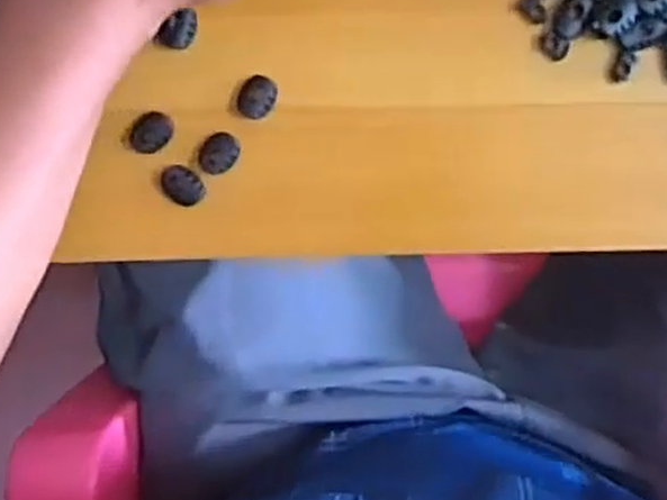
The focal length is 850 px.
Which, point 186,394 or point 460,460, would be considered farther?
point 186,394

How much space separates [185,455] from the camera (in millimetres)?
498

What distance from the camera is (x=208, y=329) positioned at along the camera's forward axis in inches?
18.97

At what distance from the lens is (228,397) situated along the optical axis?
0.492 metres

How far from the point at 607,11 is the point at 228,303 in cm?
25.3

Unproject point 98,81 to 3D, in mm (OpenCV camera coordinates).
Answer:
(-92, -67, 351)

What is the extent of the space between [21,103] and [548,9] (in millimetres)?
242

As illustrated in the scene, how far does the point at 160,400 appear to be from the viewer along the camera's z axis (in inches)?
19.78

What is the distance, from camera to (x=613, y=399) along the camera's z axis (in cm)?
50.9

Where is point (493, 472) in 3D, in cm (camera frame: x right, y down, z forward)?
(8.0, 11.1, 41.8)

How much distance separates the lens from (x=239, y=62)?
45.3 centimetres

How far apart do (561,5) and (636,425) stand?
10.01 inches

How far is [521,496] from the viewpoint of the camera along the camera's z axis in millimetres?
393

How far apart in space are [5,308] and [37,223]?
42mm

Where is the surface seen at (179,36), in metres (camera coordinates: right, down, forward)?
(-0.073, -0.103, 0.421)

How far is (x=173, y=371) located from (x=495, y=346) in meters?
0.215

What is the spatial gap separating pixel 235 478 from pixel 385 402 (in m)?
0.096

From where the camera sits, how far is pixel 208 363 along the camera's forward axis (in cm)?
48.3

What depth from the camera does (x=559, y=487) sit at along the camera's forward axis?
1.369 ft
